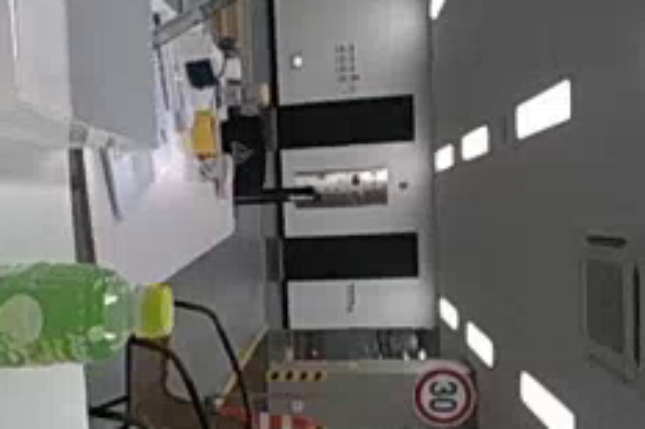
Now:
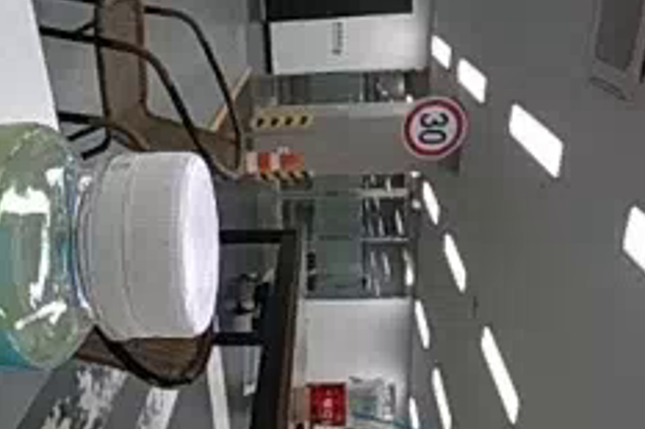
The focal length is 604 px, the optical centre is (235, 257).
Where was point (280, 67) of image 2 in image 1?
[297, 322]
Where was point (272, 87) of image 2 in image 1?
[288, 340]
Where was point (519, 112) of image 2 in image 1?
[528, 379]
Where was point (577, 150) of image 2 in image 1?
[589, 422]
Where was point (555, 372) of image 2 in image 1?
out of view
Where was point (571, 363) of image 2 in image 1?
out of view
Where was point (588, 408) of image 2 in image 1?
out of view
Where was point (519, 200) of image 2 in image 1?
out of view
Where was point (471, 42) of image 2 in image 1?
[476, 309]
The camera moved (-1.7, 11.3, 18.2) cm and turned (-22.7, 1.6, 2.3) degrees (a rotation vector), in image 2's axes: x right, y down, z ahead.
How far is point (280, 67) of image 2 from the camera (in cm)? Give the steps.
Match in image 1: (297, 322)
Lens distortion: small
Without the rotation = (297, 322) rotated by (22.7, -1.6, -2.3) degrees = (279, 75)
Parallax in y = 75 - 67 = 8 px, too small to triangulate
Depth ≈ 1004.1 cm
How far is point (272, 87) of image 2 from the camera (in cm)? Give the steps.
Match in image 1: (288, 340)
Lens distortion: small
Without the rotation = (288, 340) rotated by (22.7, -1.6, -2.3) degrees = (270, 95)
Parallax in y = 95 - 87 = 8 px, too small to triangulate
Depth ≈ 1012.6 cm
